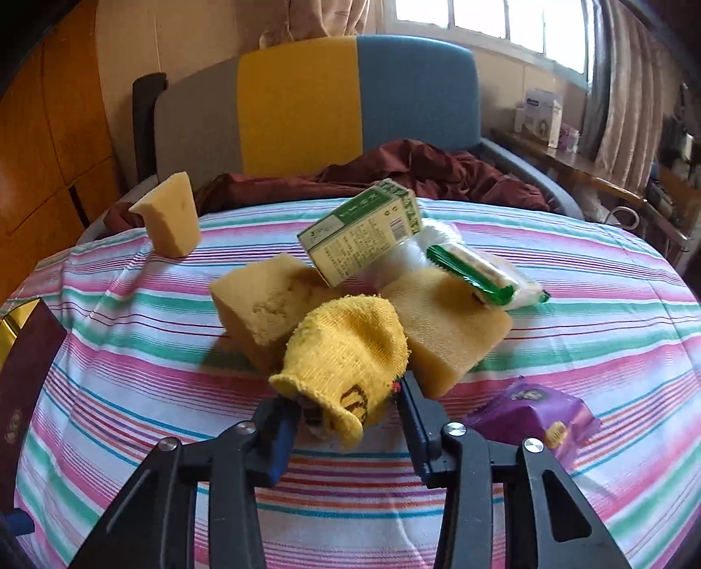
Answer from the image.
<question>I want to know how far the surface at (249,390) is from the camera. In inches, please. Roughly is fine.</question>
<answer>Approx. 6 in.</answer>
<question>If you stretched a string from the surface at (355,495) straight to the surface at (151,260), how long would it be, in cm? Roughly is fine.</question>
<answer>Approx. 29 cm.</answer>
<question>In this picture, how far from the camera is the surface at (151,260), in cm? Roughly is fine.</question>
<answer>Approx. 23 cm.</answer>
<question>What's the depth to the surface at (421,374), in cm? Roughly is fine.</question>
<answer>Approx. 11 cm.</answer>
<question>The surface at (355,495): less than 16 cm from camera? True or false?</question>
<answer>True.</answer>
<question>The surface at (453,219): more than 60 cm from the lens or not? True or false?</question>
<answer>False.</answer>
